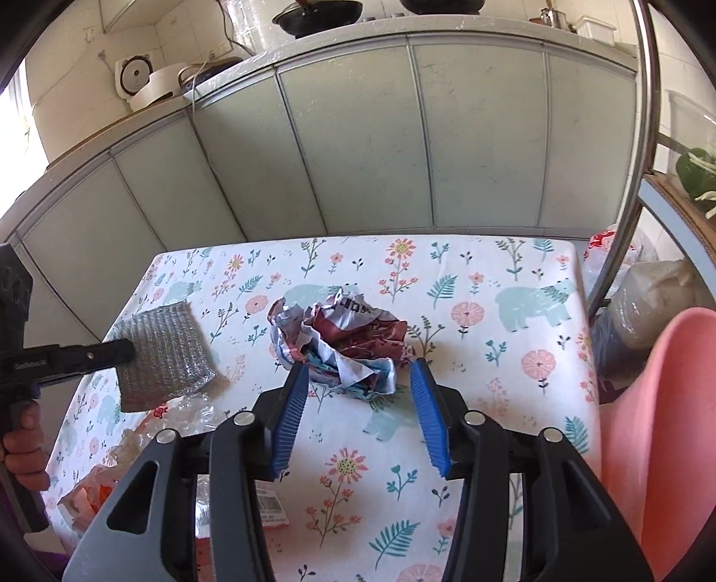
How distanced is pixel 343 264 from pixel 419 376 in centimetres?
14.6

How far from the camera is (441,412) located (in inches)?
3.24

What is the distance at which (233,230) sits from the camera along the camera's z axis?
41.38 inches

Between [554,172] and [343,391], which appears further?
[554,172]

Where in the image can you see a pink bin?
(658, 439)

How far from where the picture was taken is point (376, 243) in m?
0.23

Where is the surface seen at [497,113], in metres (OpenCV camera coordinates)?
(0.403, -0.529, 0.596)

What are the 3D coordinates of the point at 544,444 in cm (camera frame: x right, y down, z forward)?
(5.5, 4.4, 6.0)

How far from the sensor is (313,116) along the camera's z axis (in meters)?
0.71

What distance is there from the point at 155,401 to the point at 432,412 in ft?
0.63

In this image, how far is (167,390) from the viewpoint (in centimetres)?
16.1

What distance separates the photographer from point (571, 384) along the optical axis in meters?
0.12

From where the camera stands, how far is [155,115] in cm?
55.5

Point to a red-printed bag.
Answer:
[101, 488]

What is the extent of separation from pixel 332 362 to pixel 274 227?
1.04 m

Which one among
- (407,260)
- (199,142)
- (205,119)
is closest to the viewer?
(407,260)

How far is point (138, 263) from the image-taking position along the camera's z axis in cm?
60.9

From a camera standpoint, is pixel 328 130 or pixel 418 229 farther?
pixel 418 229

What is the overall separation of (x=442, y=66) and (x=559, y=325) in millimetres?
757
